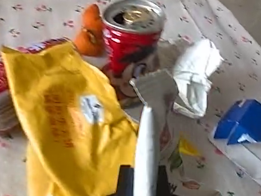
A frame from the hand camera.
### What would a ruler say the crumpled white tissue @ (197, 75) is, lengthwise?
About 6.8cm

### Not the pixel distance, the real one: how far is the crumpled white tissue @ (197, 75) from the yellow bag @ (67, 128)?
About 11.3cm

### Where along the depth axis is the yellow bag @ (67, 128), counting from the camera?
About 16.6cm

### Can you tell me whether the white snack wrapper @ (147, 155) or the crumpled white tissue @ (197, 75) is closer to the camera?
The white snack wrapper

